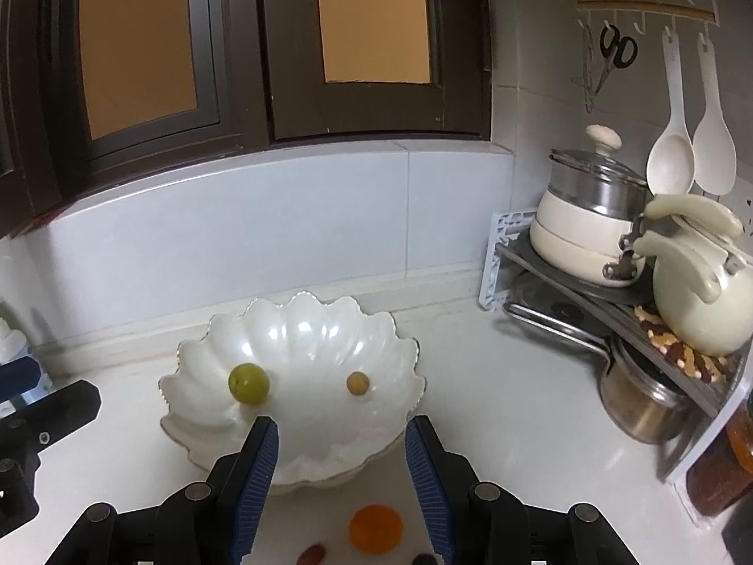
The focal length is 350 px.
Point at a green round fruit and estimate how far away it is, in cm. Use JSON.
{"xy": [249, 384], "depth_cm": 37.9}
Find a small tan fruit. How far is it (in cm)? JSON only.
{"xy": [357, 383], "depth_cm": 39.8}
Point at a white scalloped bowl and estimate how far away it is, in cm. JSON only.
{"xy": [394, 360], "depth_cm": 39.7}
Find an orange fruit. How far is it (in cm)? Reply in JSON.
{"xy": [375, 528], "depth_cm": 25.5}
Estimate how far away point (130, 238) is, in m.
0.40
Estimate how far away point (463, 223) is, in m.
0.51
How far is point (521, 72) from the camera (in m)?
0.37
